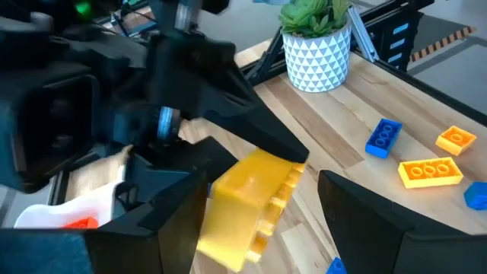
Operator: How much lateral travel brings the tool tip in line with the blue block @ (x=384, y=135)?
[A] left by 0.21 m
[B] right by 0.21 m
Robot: B
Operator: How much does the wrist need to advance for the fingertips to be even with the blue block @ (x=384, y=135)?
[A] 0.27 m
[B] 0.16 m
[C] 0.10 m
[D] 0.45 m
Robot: A
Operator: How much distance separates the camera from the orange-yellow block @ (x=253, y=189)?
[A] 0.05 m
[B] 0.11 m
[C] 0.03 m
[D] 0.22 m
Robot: B
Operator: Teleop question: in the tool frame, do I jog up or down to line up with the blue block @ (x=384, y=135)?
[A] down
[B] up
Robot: A
